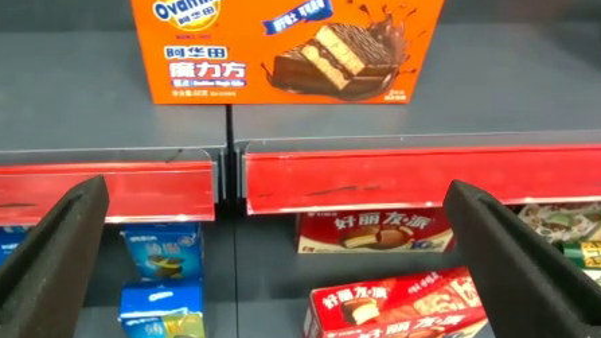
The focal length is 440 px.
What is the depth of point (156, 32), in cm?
26.5
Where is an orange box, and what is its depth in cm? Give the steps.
Pixel: (266, 32)
Endpoints: (139, 33), (432, 33)
Size in the image = 432 - 139 = 293 px
Physical size ≈ 17.6 cm
Distance from the camera = focal length × physical size / size in the image = 440 × 17.6 / 293 = 26.4 cm
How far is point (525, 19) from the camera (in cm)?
36.8
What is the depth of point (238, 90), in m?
0.297
